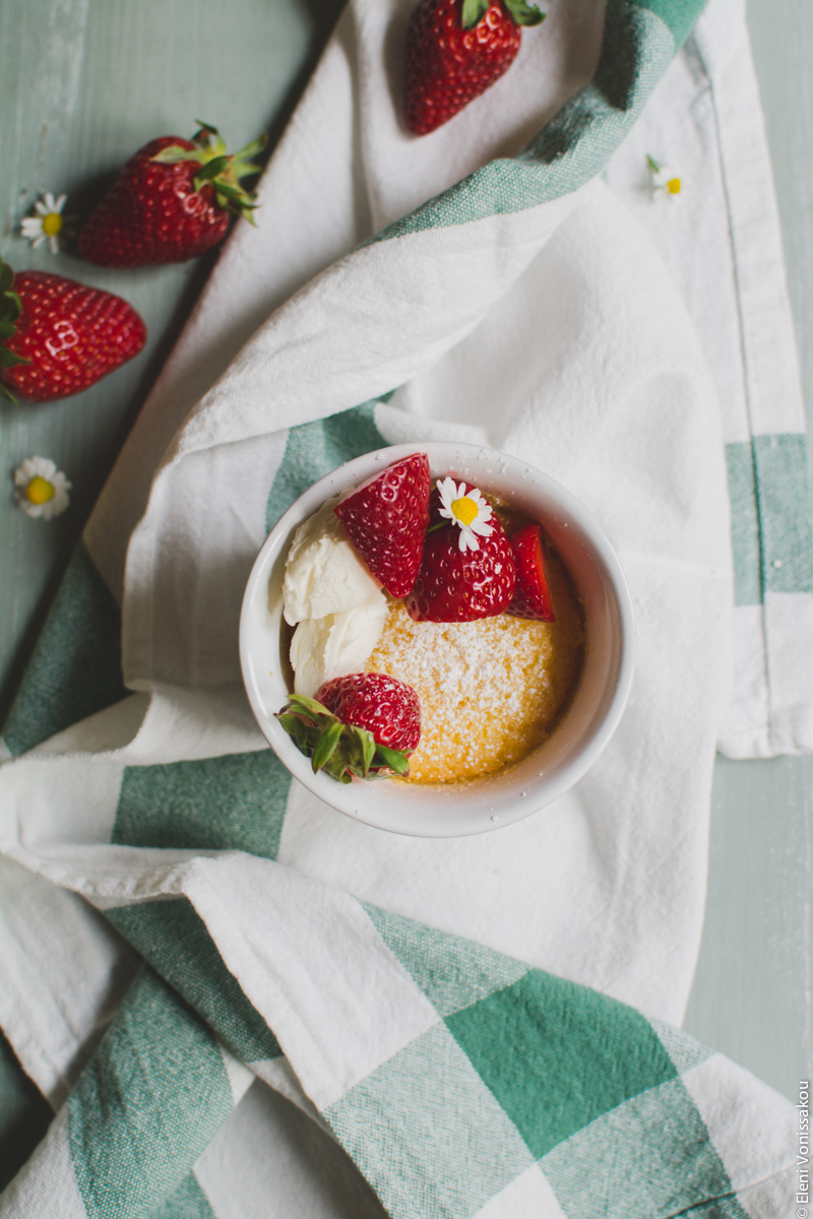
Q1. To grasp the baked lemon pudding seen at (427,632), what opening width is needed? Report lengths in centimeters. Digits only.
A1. 8.1

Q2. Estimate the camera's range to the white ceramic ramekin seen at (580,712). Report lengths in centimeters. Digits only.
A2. 31.1

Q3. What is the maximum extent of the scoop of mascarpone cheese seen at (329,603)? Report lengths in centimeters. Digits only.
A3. 4.2

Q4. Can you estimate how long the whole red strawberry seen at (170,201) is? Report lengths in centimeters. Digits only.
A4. 6.2

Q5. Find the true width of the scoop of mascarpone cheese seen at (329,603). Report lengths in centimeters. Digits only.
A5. 2.5

